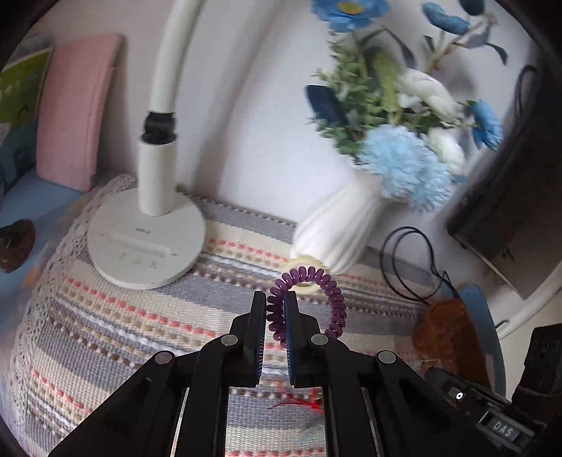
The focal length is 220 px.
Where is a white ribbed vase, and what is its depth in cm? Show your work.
Pixel: (334, 233)
Opposite edges: (316, 207), (370, 234)
Apparent span = sqrt((370 - 316)^2 + (234 - 207)^2) = 60 px
Real span: about 7.1 cm
Depth = focal length * real span / apparent span = 220 * 7.1 / 60 = 26.0 cm
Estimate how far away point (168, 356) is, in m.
0.065
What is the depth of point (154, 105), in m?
0.160
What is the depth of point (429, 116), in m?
0.155
